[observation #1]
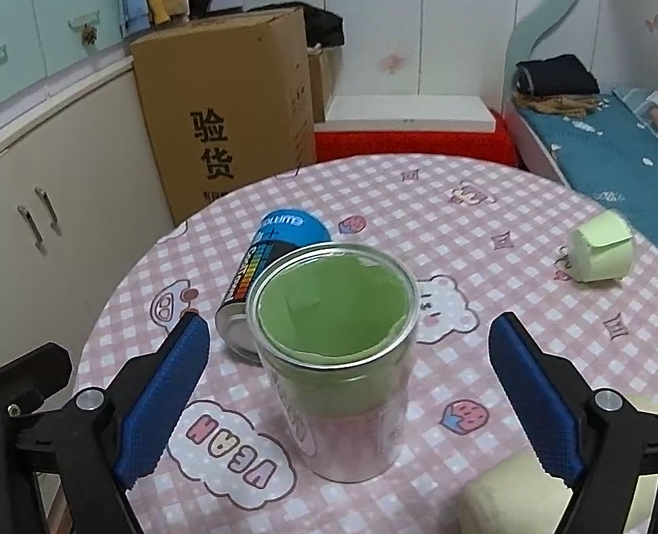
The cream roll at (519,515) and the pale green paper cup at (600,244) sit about 23.8 centimeters from each other.
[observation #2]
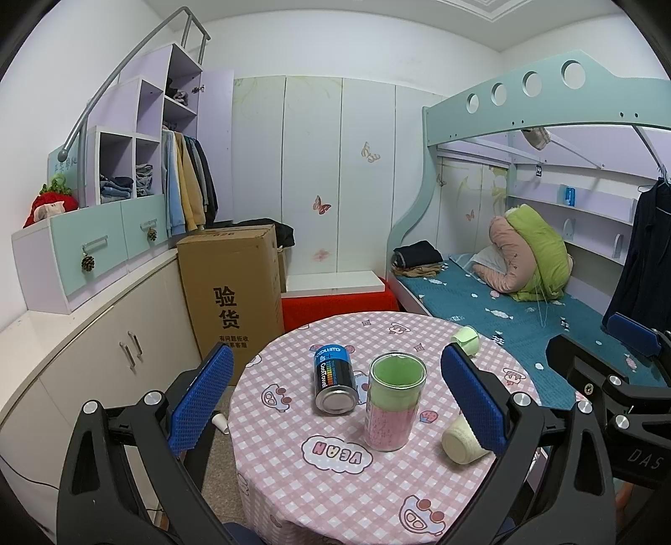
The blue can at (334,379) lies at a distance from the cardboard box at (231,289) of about 90.8 centimeters.
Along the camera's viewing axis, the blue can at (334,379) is 35.9 centimeters out.
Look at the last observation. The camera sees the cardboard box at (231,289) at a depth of 112.7 centimeters.
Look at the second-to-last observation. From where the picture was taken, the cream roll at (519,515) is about 13.9 centimeters away.
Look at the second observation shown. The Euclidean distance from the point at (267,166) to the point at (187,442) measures 180.7 centimeters.
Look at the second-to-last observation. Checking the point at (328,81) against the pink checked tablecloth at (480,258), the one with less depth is the pink checked tablecloth at (480,258).
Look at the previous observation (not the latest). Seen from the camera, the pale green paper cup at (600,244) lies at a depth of 28.2 centimeters.
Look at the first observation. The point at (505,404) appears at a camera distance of 25.1 centimeters.
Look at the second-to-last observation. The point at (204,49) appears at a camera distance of 89.5 centimeters.
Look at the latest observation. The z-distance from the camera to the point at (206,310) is 115.3 centimeters.
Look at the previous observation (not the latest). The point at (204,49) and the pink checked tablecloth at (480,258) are 89.0 centimeters apart.
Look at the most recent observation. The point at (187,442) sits 6.1 centimeters from the camera.
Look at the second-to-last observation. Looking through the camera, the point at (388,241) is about 39.5 centimeters away.
